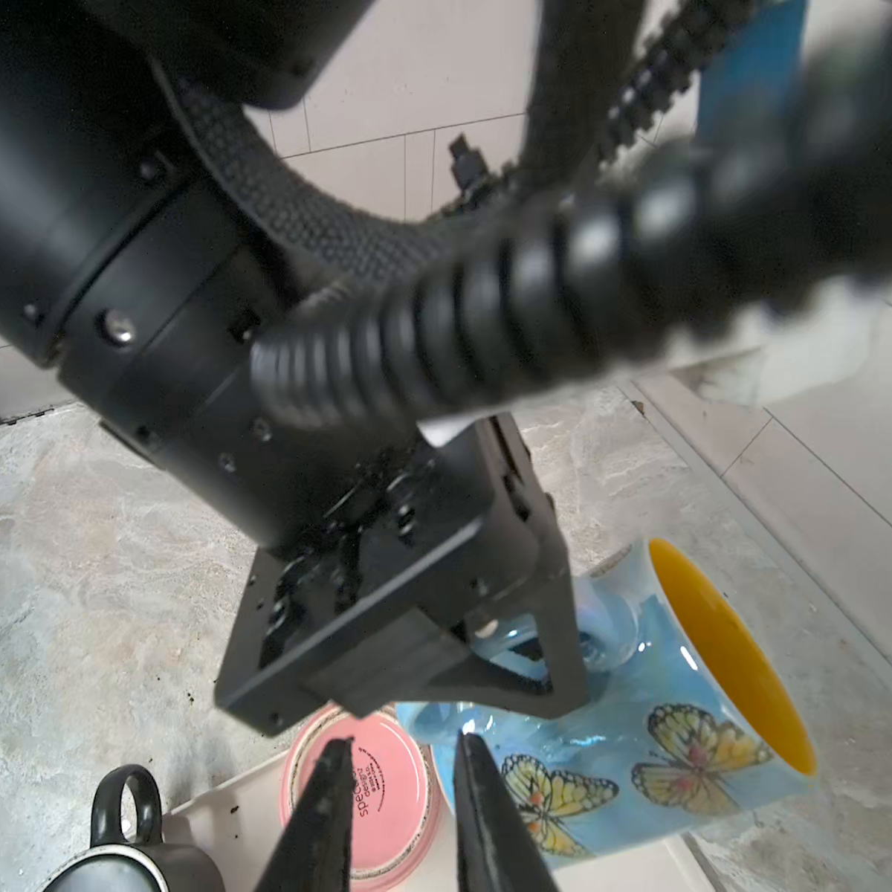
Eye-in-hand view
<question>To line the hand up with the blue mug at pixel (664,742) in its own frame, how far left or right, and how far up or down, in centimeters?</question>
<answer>7.9 cm right, 4.3 cm down</answer>
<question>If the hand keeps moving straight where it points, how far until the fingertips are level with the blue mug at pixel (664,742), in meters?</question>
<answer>about 0.036 m</answer>
